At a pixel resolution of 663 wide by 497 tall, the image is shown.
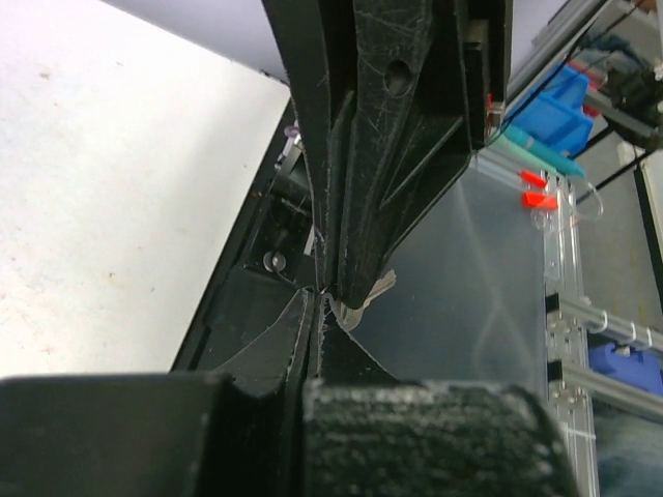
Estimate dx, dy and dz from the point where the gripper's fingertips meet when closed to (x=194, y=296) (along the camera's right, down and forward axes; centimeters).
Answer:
(-16.2, 3.7, 35.3)

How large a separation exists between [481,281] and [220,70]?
554 mm

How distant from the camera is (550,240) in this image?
768mm

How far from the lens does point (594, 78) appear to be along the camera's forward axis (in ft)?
3.69

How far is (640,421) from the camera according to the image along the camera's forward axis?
669 millimetres

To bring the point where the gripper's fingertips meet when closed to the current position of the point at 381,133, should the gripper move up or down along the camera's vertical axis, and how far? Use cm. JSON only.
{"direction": "up", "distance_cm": 5.2}

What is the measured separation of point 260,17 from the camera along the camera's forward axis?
64.6cm

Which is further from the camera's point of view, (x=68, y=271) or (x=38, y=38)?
(x=38, y=38)

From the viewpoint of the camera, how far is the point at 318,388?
34 millimetres

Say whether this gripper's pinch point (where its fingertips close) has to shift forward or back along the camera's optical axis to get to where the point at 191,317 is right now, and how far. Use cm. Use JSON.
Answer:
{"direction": "forward", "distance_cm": 34.2}

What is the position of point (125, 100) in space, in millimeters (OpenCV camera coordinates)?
(-294, -220, 583)

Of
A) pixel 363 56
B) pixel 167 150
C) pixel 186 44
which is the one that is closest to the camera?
pixel 363 56

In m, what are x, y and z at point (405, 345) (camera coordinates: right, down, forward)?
(0.108, 0.130, 0.576)

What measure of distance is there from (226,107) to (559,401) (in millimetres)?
686

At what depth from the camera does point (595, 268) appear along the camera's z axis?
1993 millimetres

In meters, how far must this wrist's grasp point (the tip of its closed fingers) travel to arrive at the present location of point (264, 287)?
0.40

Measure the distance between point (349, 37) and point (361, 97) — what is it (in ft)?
0.06

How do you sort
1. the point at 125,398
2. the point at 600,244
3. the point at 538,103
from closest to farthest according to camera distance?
the point at 125,398, the point at 538,103, the point at 600,244

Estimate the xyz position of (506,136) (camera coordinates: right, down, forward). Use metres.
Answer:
(0.370, -0.245, 0.848)

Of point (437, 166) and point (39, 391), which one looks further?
point (437, 166)

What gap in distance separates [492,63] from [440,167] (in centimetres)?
4.0

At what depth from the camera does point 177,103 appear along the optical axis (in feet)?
2.01

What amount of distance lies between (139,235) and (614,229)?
8.042 ft

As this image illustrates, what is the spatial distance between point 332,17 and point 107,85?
23.47 inches

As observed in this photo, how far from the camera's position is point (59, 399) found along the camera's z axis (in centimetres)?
3.3

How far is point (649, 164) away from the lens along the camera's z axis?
2.44 m

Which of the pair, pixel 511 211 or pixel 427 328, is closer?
pixel 427 328
